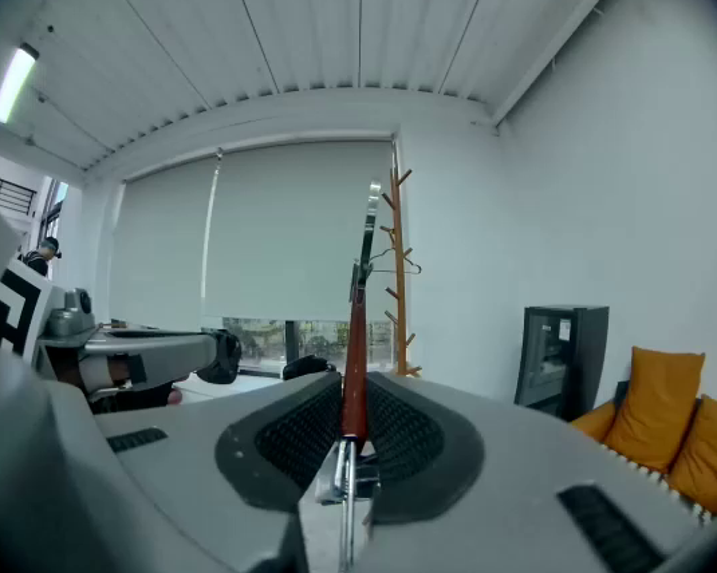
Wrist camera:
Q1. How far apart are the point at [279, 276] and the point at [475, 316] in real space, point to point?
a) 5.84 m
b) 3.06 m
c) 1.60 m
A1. c

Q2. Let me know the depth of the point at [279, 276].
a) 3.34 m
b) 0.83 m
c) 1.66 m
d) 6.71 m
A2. c

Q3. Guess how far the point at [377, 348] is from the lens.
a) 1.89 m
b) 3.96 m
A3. a

